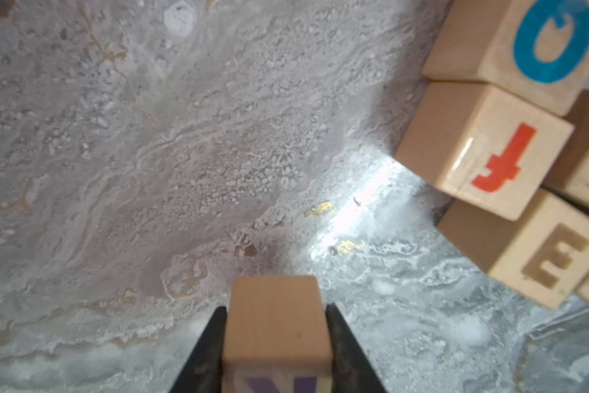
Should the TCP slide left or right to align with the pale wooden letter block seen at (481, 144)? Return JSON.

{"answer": "right"}

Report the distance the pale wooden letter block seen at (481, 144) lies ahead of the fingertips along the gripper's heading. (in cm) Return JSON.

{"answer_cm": 0.9}

